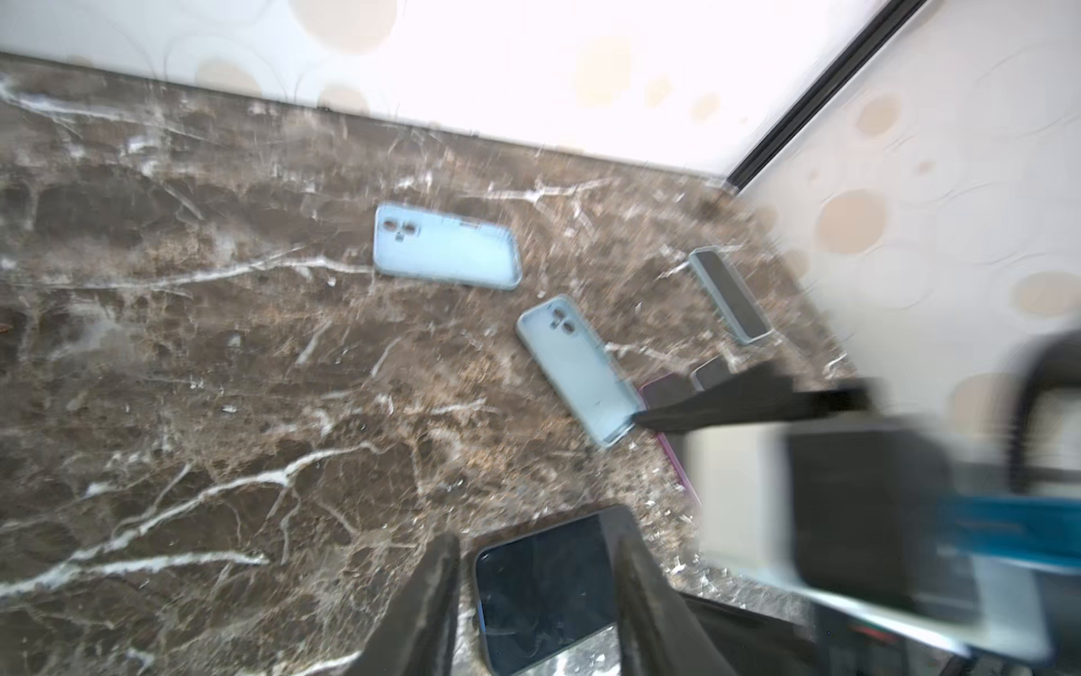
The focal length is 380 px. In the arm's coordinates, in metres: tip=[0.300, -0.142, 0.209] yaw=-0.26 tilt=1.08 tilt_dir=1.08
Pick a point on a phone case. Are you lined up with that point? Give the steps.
Phone case: pixel (429, 245)
Going straight down, the gripper lands at: (412, 583)
Error right in the picture ≈ -0.028 m (measured parallel to the ground, though from here the point appears right of the landing spot)
Error up in the picture ≈ 0.278 m
Picture right, in the arm's axes = (cos(yaw), sin(yaw)) = (cos(-0.26), sin(-0.26)) = (0.966, -0.257)
Picture up, in the arm's axes = (-sin(yaw), cos(yaw)) = (0.257, 0.966)
Move = error right × picture right + error up × picture up = -0.028 × (0.966, -0.257) + 0.278 × (0.257, 0.966) = (0.044, 0.276) m
Goal = tip + move = (0.300, -0.142) + (0.044, 0.276) = (0.344, 0.134) m
Length of the move = √(0.044² + 0.276²) = 0.279 m
Lined up (within 0.02 m)? 0.279 ≥ 0.02, so no
